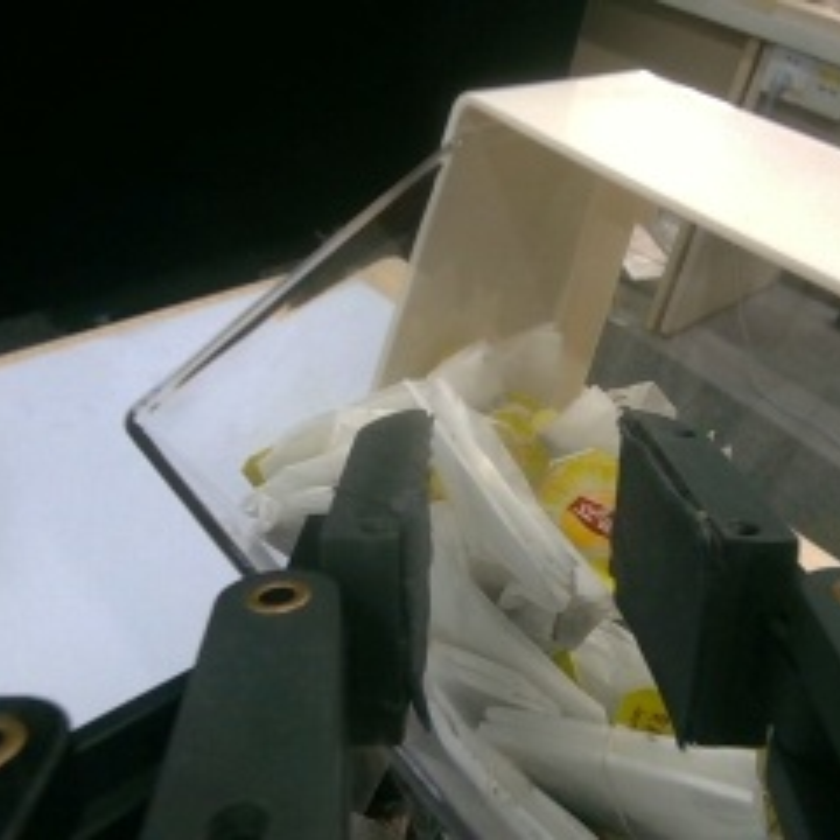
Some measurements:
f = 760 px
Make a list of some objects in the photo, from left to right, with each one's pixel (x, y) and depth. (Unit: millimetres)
1. white plastic bag: [323, 432]; 157 mm
2. white plastic bag: [460, 614]; 129 mm
3. white plastic bag: [519, 803]; 110 mm
4. white plastic bag: [530, 362]; 201 mm
5. white plastic bag: [547, 586]; 116 mm
6. white plastic bag: [593, 418]; 187 mm
7. white plastic bag: [610, 666]; 135 mm
8. white plastic bag: [628, 782]; 107 mm
9. white plastic bag: [649, 397]; 198 mm

